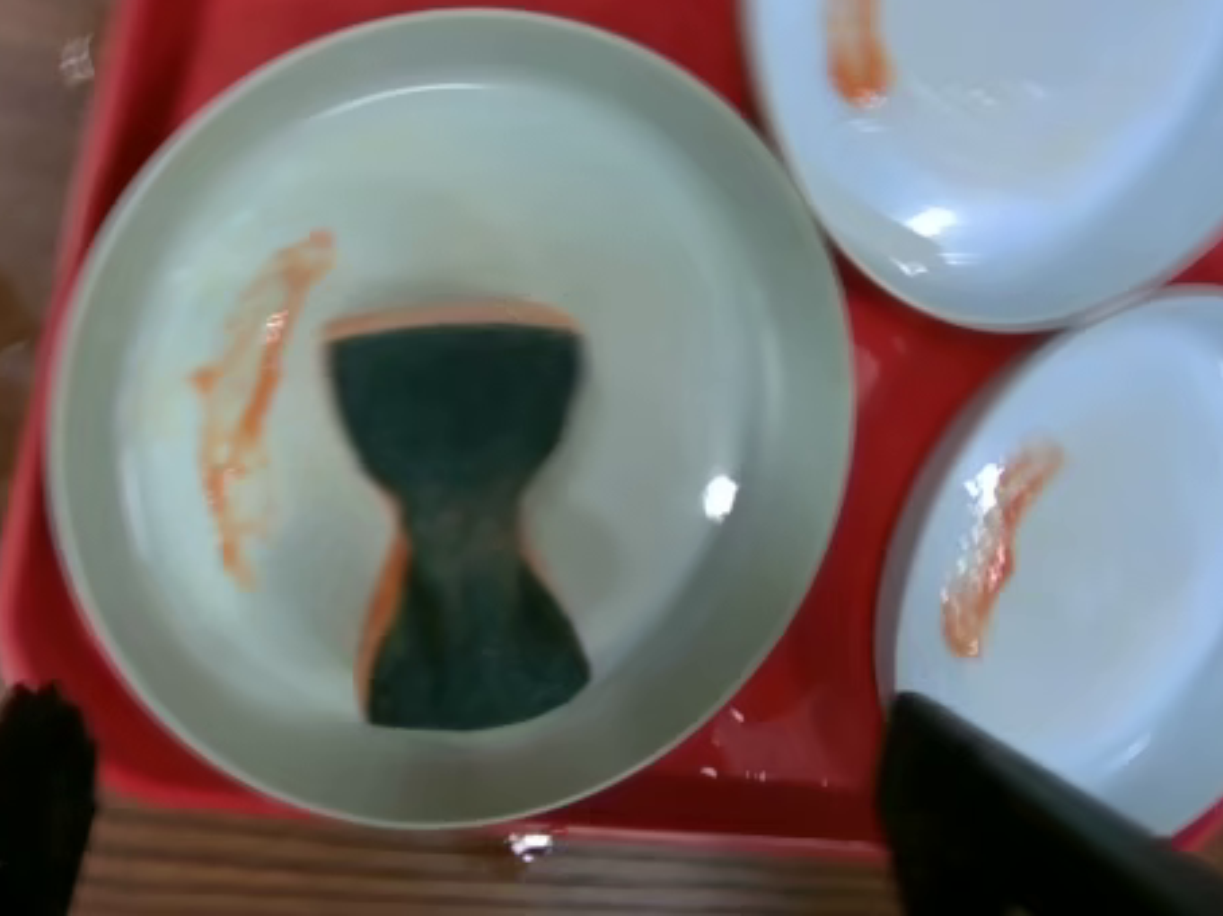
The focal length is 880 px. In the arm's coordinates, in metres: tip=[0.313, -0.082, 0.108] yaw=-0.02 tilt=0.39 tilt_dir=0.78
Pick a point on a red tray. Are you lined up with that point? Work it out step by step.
Red tray: pixel (761, 785)
Where the gripper would land: (342, 493)
Gap right in the picture: about 0.122 m
Gap up in the picture: about -0.098 m
Picture right, in the arm's axes = (cos(yaw), sin(yaw)) = (cos(-0.02), sin(-0.02)) = (1.000, -0.020)
Picture up, in the arm's axes = (-sin(yaw), cos(yaw)) = (0.020, 1.000)
Move = gap right * picture right + gap up * picture up = 0.122 * (1.000, -0.020) + (-0.098) * (0.020, 1.000) = (0.120, -0.100) m
Goal = tip + move = (0.313, -0.082) + (0.120, -0.100) = (0.433, -0.182) m
Length of the move = sqrt(0.120^2 + (-0.100)^2) = 0.156 m
Lined up (within 0.02 m)? 0.156 >= 0.02, so no
